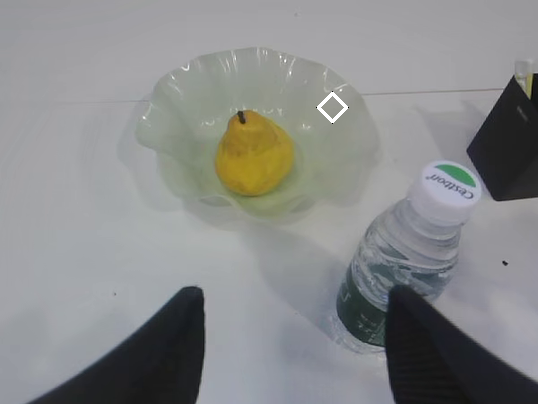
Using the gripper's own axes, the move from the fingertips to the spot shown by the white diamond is 41 mm right, 3 mm up and 360 mm forward.
